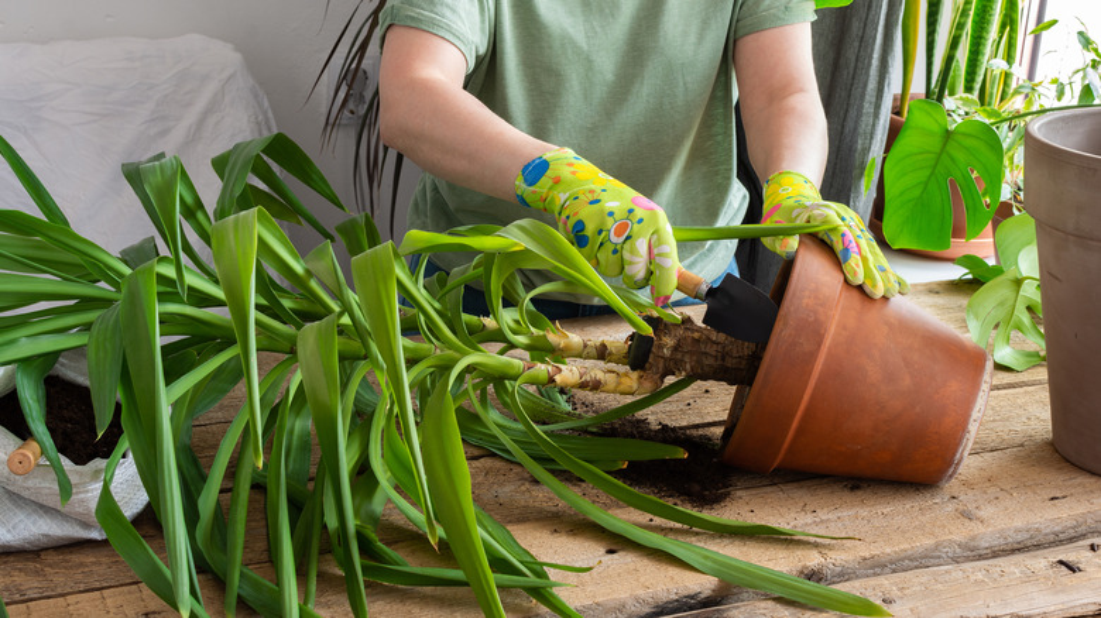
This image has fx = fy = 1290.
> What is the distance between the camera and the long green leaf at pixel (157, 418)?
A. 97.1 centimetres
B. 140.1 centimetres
A
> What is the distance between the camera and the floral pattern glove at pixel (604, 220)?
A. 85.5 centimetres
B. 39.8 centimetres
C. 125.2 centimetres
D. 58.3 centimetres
C
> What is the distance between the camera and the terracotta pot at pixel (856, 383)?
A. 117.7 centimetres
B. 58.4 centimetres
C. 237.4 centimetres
A
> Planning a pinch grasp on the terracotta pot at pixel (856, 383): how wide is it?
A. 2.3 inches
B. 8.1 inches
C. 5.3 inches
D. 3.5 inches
B
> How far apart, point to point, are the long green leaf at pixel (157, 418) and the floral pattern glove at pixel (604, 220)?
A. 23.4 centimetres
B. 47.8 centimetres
B
